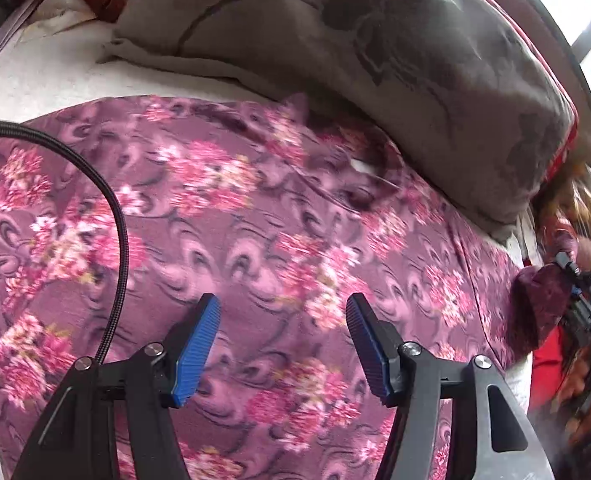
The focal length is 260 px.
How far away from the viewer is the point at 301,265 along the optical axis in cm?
13.5

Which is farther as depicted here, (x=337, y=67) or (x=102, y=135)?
(x=337, y=67)

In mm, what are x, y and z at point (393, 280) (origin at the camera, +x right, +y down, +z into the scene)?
(66, 27, 164)

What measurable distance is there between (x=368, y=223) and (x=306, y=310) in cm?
8.1

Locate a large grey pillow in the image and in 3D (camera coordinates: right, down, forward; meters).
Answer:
(380, 53), at (0.072, -0.154, 0.166)

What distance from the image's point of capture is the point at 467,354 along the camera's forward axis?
0.559 feet

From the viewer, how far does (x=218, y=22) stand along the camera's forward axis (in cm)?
14.5

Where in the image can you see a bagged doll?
(582, 217)

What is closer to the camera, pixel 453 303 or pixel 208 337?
pixel 208 337

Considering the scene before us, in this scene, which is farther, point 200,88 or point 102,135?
point 200,88

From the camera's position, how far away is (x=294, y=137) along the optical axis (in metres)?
0.166

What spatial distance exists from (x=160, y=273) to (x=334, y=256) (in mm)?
94

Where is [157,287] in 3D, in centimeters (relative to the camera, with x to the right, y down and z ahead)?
(-6.1, 2.1, 10.2)

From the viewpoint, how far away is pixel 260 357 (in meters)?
0.106

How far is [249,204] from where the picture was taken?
140 mm

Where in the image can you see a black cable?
(111, 201)

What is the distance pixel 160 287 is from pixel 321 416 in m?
0.096

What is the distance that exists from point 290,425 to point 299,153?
6.14 inches

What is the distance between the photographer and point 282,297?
12.3 centimetres

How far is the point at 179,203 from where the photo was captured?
0.124 m
